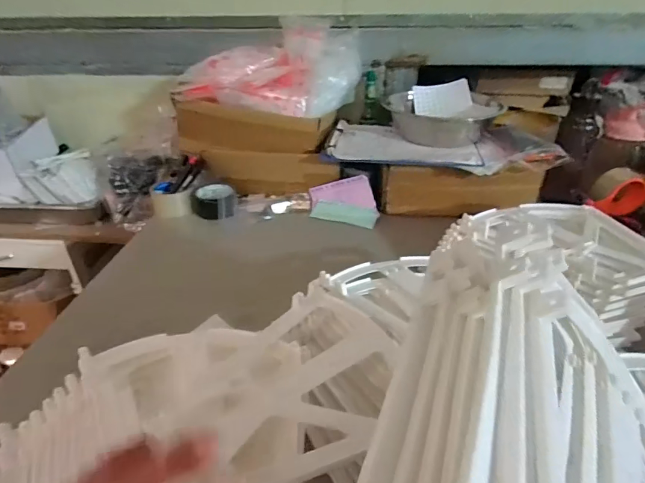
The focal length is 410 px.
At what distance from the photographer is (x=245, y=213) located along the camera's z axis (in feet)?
2.722

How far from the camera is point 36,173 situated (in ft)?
2.939

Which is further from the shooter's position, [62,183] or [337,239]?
[62,183]

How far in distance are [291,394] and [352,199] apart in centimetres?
53.6

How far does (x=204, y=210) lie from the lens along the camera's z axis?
2.703ft

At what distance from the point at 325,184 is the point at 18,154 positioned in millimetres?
679

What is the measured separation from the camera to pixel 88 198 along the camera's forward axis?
36.12 inches

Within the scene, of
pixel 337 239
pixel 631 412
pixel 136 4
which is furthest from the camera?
pixel 136 4

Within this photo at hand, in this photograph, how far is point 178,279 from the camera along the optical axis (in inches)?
26.12

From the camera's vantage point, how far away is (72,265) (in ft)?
3.185

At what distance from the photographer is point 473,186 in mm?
774

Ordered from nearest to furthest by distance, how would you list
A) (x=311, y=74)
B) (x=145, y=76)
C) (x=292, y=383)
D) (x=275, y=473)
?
(x=275, y=473) < (x=292, y=383) < (x=311, y=74) < (x=145, y=76)

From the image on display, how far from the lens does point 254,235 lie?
785 millimetres

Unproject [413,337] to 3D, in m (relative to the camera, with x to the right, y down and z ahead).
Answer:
(0.059, 0.063, 0.266)

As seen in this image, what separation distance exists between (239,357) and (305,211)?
1.595 feet

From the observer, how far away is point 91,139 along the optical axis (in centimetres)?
111.9

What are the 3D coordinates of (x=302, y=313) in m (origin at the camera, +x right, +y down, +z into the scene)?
(-0.022, 0.082, 0.464)

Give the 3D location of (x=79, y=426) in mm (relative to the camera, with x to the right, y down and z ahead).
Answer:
(-229, 174, 386)

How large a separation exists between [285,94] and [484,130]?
411 mm

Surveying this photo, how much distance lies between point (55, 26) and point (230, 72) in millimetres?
559

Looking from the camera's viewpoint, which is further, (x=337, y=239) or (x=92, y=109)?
(x=92, y=109)

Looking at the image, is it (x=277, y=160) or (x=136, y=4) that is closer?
(x=277, y=160)

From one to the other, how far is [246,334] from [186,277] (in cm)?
27.1
